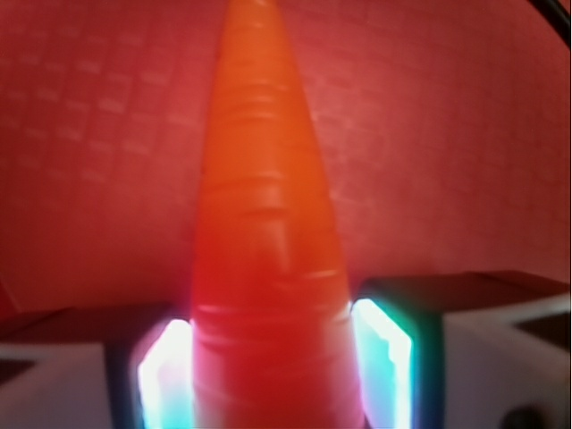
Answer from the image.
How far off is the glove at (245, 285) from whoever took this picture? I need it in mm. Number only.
not found
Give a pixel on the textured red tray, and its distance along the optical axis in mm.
(465, 144), 73 millimeters
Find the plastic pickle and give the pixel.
no plastic pickle visible
